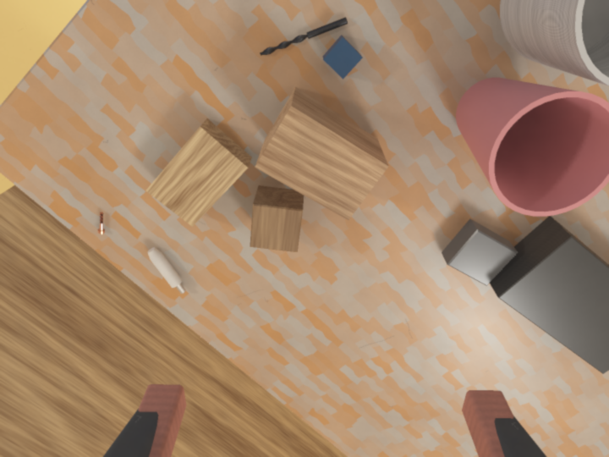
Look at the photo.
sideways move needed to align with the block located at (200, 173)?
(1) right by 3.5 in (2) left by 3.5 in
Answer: 2
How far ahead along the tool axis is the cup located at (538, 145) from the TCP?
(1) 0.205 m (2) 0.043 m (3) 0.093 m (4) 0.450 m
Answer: 1
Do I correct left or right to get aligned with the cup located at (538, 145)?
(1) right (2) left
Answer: 1
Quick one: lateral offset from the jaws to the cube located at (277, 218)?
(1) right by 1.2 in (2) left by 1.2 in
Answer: 2
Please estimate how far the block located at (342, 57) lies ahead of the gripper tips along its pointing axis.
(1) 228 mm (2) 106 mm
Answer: 1
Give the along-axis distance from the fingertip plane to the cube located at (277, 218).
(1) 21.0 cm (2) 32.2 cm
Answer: 1
